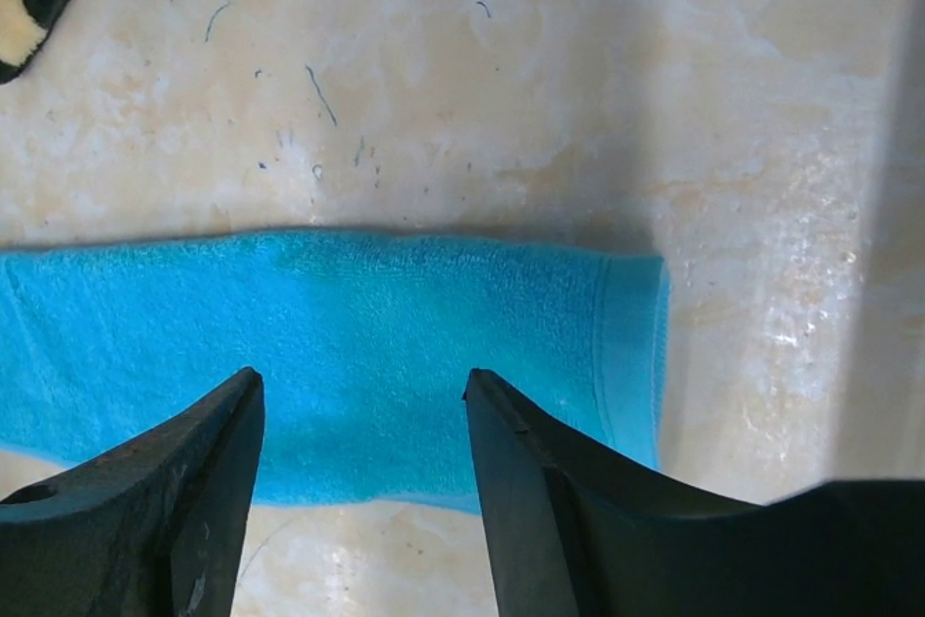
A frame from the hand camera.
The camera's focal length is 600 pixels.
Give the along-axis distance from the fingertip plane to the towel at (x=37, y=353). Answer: The towel at (x=37, y=353): 105 millimeters.
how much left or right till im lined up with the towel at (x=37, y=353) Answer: 185 millimeters left, approximately.
